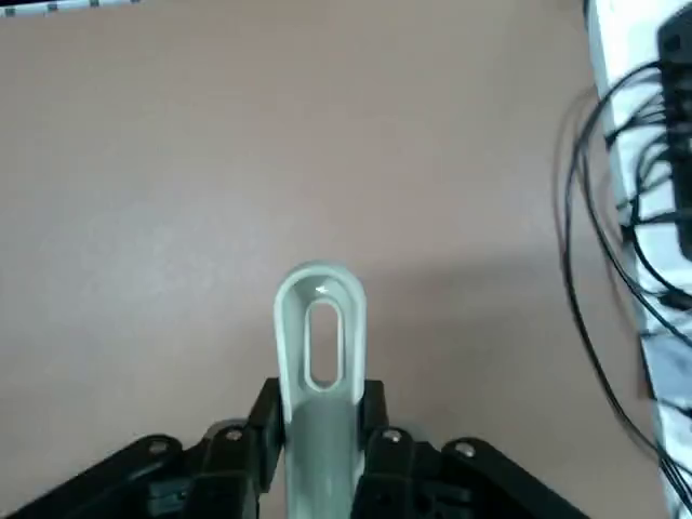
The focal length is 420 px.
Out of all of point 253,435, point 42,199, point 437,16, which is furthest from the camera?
point 437,16

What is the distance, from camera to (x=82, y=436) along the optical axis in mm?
404

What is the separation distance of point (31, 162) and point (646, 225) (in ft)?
2.103

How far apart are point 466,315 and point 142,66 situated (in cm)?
41.5

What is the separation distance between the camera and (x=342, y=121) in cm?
43.1

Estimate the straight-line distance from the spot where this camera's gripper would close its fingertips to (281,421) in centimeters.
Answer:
2.1

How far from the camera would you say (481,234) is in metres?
0.440

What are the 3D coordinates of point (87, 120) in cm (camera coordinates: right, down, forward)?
(-25.8, -14.4, 41.2)

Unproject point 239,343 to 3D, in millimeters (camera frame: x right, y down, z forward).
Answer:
(-108, 77, 417)

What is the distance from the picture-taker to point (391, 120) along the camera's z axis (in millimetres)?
435

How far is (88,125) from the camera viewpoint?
0.412m

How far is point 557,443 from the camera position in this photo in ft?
1.446

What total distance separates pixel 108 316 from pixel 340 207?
25.2cm

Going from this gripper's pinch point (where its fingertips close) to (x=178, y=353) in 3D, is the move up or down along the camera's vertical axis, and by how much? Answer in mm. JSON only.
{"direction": "down", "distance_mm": 36}

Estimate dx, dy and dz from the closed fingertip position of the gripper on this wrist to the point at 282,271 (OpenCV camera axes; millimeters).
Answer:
(-57, -44, 267)

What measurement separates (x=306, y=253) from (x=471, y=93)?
9.59 inches

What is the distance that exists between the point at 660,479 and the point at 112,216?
24.95 inches

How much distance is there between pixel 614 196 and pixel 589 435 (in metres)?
0.259

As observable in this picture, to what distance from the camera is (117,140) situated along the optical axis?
16.28 inches

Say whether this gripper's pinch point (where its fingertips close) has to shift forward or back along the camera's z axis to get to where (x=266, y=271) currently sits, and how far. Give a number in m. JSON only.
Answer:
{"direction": "forward", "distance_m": 0.265}

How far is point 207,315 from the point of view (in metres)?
0.415

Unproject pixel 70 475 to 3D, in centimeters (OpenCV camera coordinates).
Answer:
(-26.8, 20.3, 40.2)

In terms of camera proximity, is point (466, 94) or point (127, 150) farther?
point (466, 94)

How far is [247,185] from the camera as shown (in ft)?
1.385

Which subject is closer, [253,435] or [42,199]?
[253,435]

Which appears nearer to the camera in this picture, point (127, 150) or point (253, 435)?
point (253, 435)

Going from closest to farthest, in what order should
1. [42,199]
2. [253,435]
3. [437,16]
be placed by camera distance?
[253,435]
[42,199]
[437,16]
